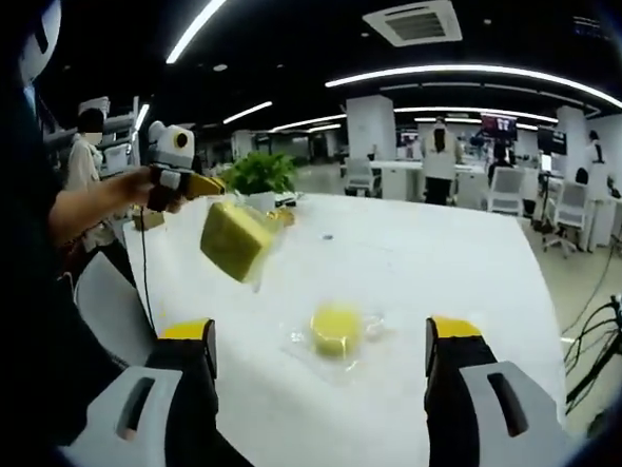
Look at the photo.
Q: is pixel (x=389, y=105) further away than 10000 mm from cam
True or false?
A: false
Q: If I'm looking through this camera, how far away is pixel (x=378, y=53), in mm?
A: Close to 2842 mm.
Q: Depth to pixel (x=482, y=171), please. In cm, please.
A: Pixel (x=482, y=171) sits about 239.3 cm away.
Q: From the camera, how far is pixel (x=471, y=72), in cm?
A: 279.1 cm or so.
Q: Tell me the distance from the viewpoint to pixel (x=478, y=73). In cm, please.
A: Estimated at 274.2 cm.
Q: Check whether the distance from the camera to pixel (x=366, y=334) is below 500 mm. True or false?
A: true
